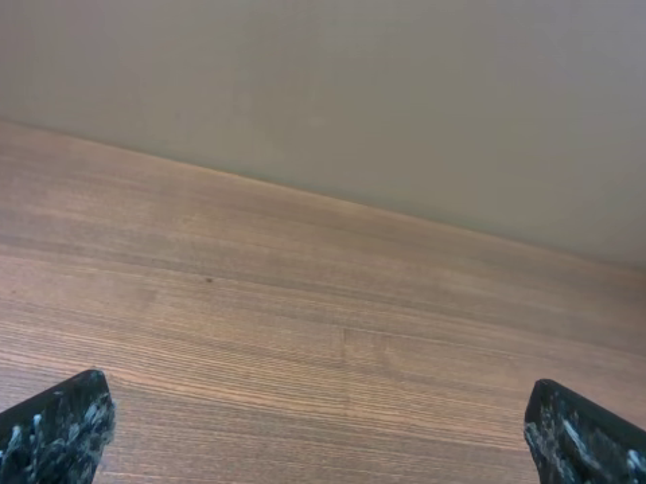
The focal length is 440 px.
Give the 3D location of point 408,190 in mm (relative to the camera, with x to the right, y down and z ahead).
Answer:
(125, -76, 641)

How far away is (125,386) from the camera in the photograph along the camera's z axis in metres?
0.282

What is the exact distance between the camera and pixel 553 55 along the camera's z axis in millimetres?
549

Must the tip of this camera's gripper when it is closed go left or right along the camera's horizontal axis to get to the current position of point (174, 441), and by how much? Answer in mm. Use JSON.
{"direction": "left", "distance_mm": 88}

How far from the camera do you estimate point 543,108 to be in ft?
1.913

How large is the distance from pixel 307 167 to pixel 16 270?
37.5cm

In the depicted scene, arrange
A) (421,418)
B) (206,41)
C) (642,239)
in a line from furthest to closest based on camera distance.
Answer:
(642,239)
(206,41)
(421,418)

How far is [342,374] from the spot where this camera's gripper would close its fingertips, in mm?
257

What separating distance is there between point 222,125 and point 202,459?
0.441m

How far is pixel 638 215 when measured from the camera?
2.207 ft

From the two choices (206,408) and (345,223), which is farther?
(345,223)

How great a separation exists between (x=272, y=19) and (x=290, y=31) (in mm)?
24

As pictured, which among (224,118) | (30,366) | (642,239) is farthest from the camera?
(642,239)

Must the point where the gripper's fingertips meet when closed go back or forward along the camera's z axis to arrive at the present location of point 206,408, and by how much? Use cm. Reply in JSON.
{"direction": "forward", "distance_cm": 18.9}

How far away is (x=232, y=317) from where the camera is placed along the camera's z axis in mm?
364

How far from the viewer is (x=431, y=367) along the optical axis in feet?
1.236

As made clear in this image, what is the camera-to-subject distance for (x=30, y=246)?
37.2cm

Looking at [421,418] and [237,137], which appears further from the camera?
[237,137]

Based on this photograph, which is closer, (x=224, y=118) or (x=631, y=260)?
(x=224, y=118)

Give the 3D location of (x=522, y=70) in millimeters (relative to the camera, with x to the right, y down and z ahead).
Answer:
(257, -221, 558)

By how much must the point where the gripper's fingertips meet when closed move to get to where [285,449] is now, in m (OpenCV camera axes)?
(-0.023, 0.097, 0.179)

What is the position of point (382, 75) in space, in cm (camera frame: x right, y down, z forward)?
(7.7, -21.3, 55.8)

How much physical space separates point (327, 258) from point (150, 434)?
0.881 feet

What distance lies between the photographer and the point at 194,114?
0.577 meters

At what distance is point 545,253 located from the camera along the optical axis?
0.665m

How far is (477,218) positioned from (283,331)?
0.419m

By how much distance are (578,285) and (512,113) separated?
0.831 feet
